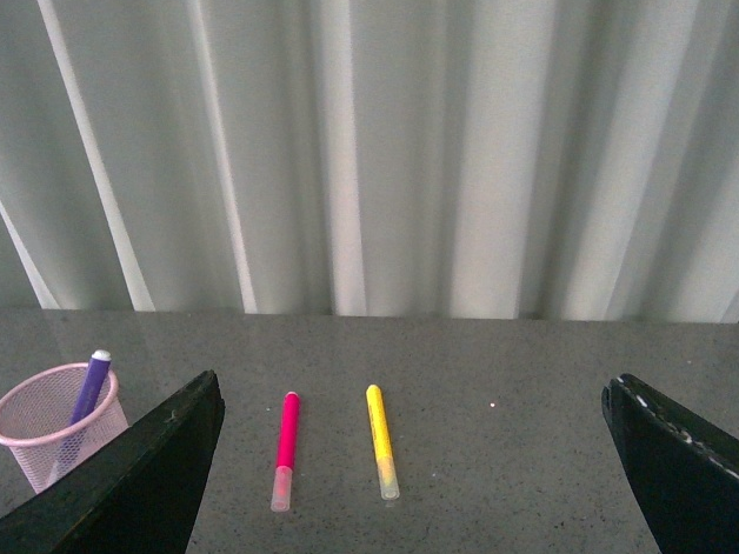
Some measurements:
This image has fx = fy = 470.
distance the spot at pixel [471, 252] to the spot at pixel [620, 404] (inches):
20.7
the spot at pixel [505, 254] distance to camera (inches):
23.5
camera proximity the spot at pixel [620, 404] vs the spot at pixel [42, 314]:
spot at pixel [620, 404]
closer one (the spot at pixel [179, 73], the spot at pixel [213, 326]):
spot at pixel [179, 73]
